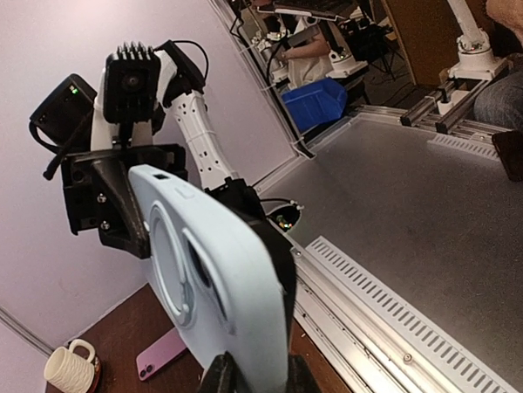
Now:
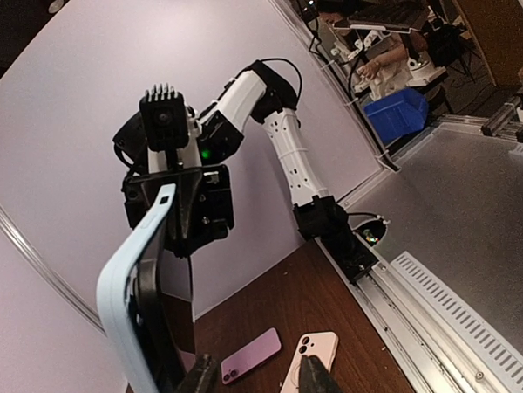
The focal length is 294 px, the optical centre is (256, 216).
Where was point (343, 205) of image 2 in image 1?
[256, 190]
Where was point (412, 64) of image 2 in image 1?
[334, 56]
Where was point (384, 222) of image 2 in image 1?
[298, 207]
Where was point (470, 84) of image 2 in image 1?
[390, 82]
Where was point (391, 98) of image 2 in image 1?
[310, 87]
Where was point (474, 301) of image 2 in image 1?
[396, 284]
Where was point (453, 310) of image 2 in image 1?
[374, 293]
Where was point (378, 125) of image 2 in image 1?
[295, 112]
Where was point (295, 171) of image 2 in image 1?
[204, 154]
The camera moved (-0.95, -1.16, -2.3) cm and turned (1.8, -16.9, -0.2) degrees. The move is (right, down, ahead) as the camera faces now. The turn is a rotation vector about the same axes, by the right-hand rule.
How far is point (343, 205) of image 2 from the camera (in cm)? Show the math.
In image 1: (256, 190)
Lens distortion: small
With the camera's turn undone = (256, 190) rotated by (-1.8, 16.9, 0.2) degrees = (345, 199)
Shift in y = 199 - 205 = -6 px, too small to triangulate
Depth by eye ≈ 77.6 cm
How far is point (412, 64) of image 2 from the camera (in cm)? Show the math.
In image 1: (334, 56)
Lens distortion: too large to triangulate
Depth by eye ≈ 105.7 cm
